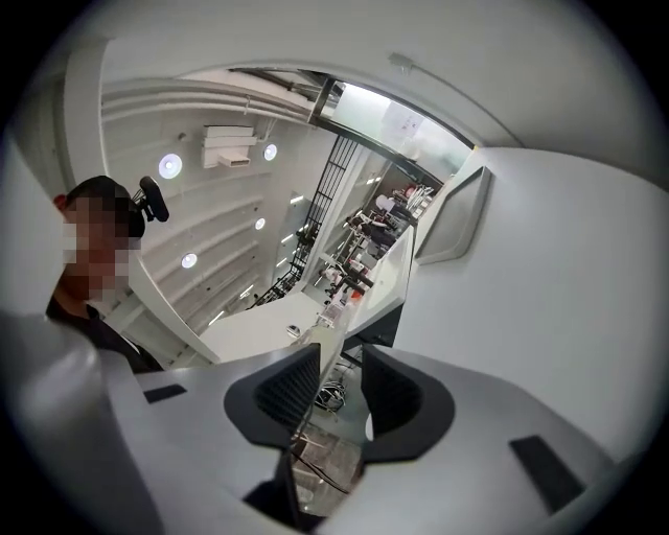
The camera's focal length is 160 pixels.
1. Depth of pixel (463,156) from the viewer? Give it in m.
approx. 1.28 m
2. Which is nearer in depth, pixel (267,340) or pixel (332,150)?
pixel (267,340)
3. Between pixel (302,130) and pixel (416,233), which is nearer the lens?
pixel (416,233)
